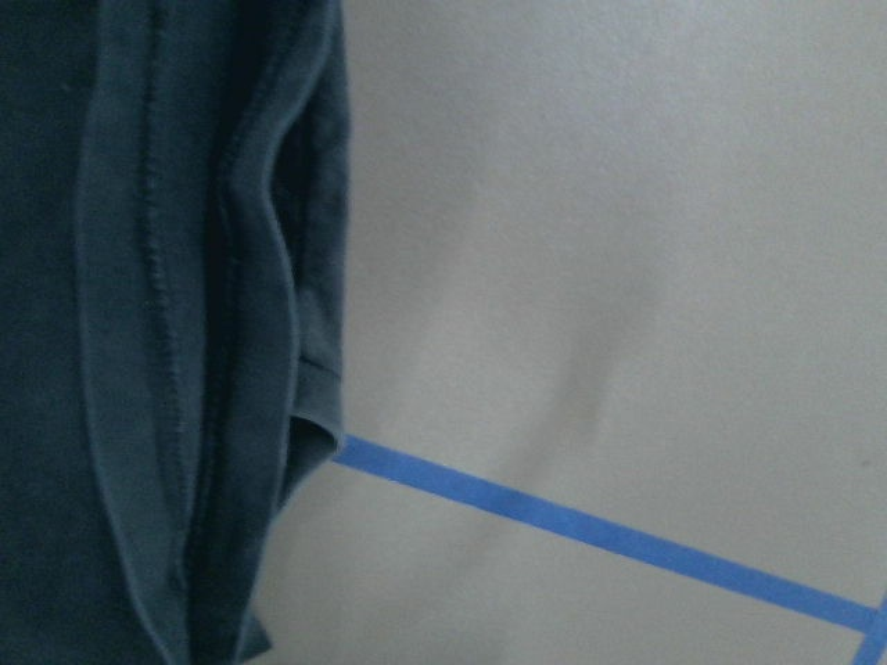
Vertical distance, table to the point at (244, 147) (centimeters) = 1.6
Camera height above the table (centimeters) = 19.1
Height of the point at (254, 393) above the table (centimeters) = 1.6
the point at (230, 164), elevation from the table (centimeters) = 1.5
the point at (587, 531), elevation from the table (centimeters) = 0.0
